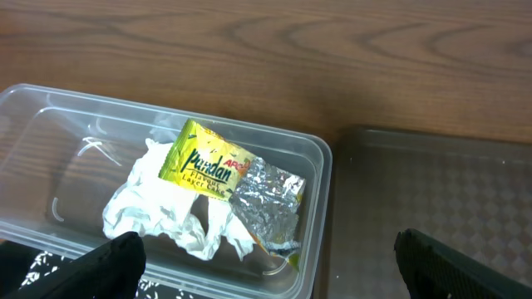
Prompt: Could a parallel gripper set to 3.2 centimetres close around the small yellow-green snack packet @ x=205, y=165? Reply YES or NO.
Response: NO

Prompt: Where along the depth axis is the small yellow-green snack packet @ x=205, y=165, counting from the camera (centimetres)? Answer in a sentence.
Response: Measured from the camera, the small yellow-green snack packet @ x=205, y=165 is 24.1 centimetres away.

